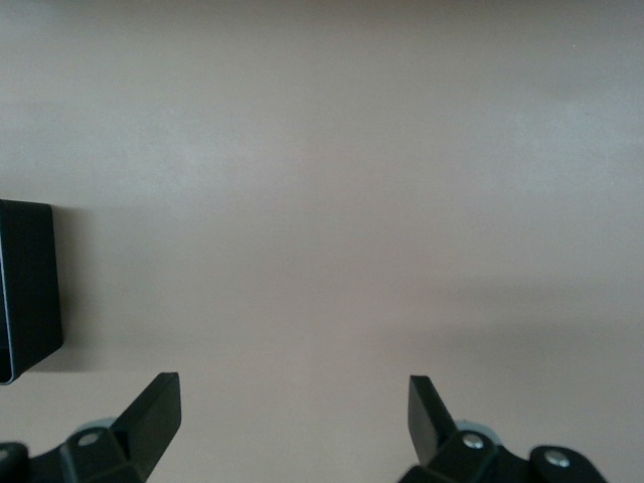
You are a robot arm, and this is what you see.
[request] The box at x=25, y=286 — depth?
[reply] 50.5 cm.
[request] distance from camera to the surface at x=208, y=288?
[reply] 57.0 cm.
[request] distance from camera to the surface at x=172, y=435?
[reply] 14.1 cm.
[request] depth from camera for the surface at x=453, y=57
[reply] 52.7 cm.
